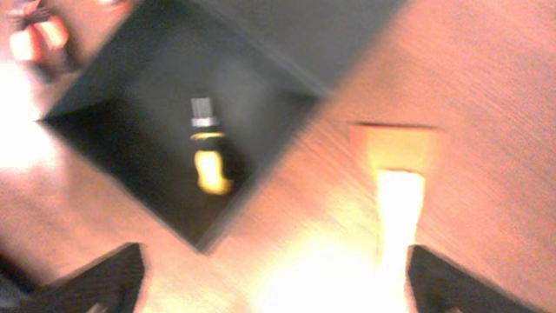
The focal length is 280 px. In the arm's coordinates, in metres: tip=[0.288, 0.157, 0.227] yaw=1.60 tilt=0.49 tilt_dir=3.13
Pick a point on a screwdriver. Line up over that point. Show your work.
Screwdriver: at (207, 137)
Going straight down, the gripper lands at: (272, 197)
Error right in the picture ≈ -0.078 m
Error up in the picture ≈ 0.069 m
Picture right, in the arm's axes = (cos(yaw), sin(yaw)) = (cos(1.60), sin(1.60)) = (-0.029, 1.000)
Picture up, in the arm's axes = (-sin(yaw), cos(yaw)) = (-1.000, -0.029)
Move = error right × picture right + error up × picture up = -0.078 × (-0.029, 1.000) + 0.069 × (-1.000, -0.029) = (-0.067, -0.080) m
Goal = tip + move = (0.288, 0.157) + (-0.067, -0.080) = (0.221, 0.077) m
Distance to move = √((-0.067)² + (-0.080)²) = 0.104 m
Lined up to begin with (within 0.02 m)? 0.104 ≥ 0.02, so no
